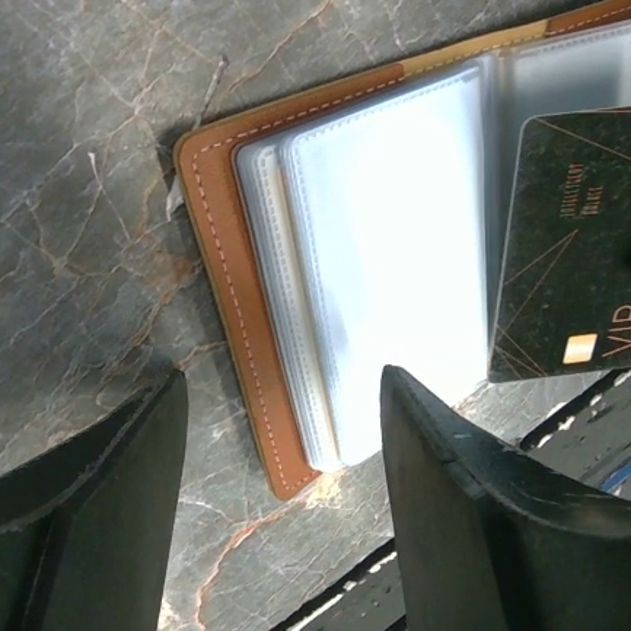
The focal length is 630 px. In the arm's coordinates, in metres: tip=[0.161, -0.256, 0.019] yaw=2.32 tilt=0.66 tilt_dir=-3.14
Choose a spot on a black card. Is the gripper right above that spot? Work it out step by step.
Black card: pixel (624, 168)
Where the gripper would land: (262, 363)
Offset right in the image ≈ 0.085 m
Offset up in the image ≈ 0.045 m
Image right, in the arm's axes = (cos(yaw), sin(yaw)) = (cos(2.32), sin(2.32)) = (-0.681, 0.732)
Image up, in the arm's axes = (-sin(yaw), cos(yaw)) = (-0.732, -0.681)
Move = offset right × image right + offset up × image up = 0.085 × (-0.681, 0.732) + 0.045 × (-0.732, -0.681) = (-0.091, 0.032) m
Target = tip + move = (0.161, -0.256) + (-0.091, 0.032) = (0.070, -0.224) m
Length of the move = √((-0.091)² + 0.032²) = 0.096 m
Lined up (within 0.02 m)? 0.096 ≥ 0.02, so no
